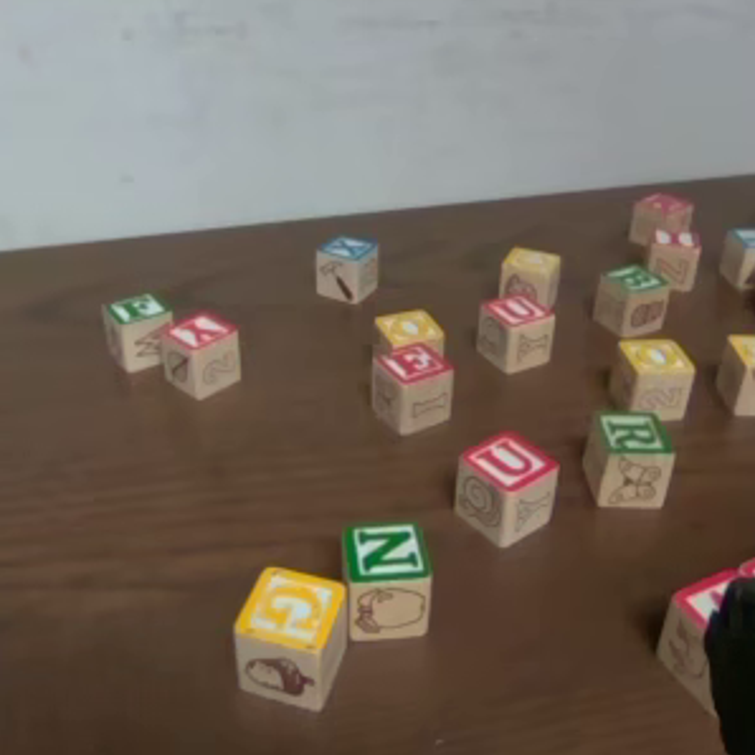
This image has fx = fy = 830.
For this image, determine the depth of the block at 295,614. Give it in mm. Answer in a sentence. The block at 295,614 lies at roughly 269 mm from the camera.
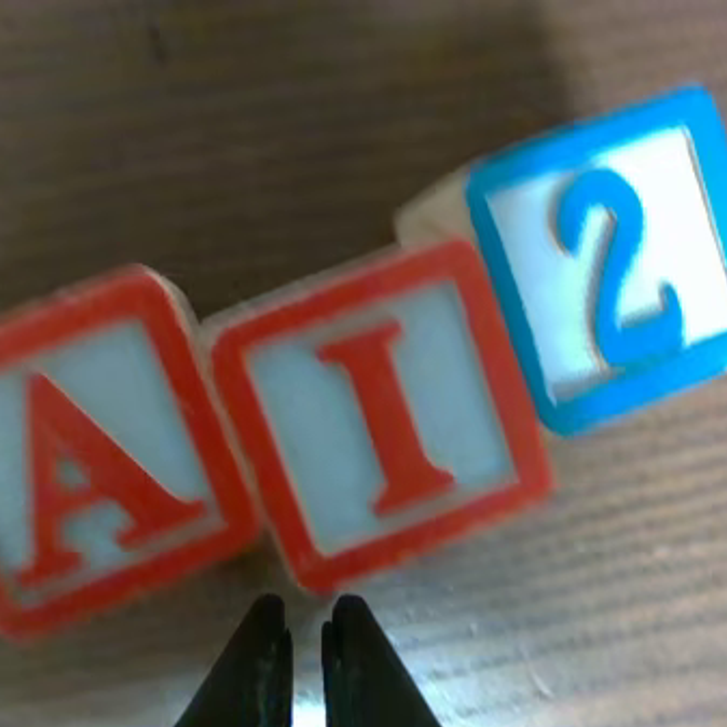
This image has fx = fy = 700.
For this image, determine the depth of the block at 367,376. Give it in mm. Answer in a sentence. The block at 367,376 lies at roughly 71 mm from the camera.
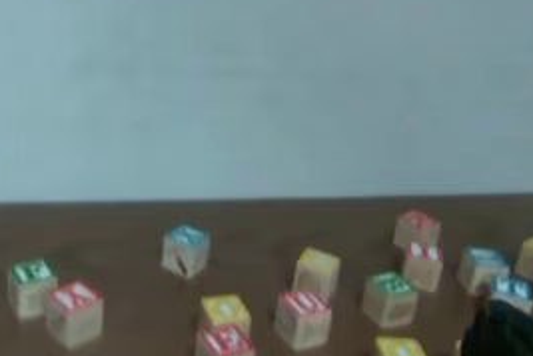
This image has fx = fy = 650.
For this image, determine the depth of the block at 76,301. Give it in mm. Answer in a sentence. The block at 76,301 lies at roughly 461 mm from the camera.
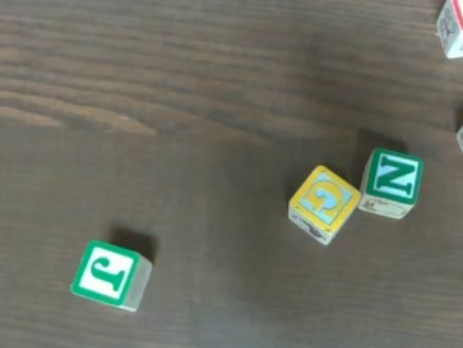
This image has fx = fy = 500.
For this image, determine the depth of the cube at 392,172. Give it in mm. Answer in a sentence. The cube at 392,172 lies at roughly 277 mm from the camera.
